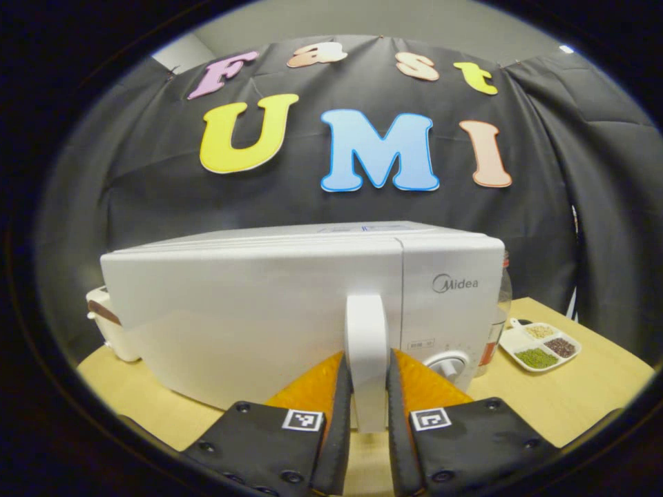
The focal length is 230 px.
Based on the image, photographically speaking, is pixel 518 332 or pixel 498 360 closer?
pixel 498 360

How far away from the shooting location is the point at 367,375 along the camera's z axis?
4.20 inches

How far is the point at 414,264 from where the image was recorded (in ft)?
0.42

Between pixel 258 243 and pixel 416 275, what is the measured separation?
113 mm

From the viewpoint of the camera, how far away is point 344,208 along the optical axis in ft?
1.95

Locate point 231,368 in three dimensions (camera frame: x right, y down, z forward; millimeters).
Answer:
(-97, 121, 157)

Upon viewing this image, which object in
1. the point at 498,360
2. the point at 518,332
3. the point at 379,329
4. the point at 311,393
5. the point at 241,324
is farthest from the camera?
the point at 518,332

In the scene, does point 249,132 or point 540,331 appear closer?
point 540,331

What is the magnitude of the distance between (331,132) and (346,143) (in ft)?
0.21

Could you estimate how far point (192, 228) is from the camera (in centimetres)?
58.3

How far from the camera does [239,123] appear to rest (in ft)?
1.91

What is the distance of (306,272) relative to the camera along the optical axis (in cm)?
13.6

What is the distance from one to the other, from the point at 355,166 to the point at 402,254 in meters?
0.53

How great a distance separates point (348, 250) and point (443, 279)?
6.6 cm

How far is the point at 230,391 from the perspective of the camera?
166mm

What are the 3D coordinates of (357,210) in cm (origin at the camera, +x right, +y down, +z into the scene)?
(6.9, -11.7, 59.3)

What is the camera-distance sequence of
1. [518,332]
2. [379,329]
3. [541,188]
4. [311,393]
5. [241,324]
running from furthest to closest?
[541,188] > [518,332] > [241,324] > [379,329] > [311,393]

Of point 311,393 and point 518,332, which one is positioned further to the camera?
point 518,332

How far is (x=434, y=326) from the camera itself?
0.14m

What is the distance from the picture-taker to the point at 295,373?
14.8 centimetres

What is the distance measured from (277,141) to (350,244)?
0.61m

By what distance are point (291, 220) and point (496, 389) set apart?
2.074 ft

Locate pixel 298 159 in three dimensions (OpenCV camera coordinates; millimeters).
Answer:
(-105, -291, 587)
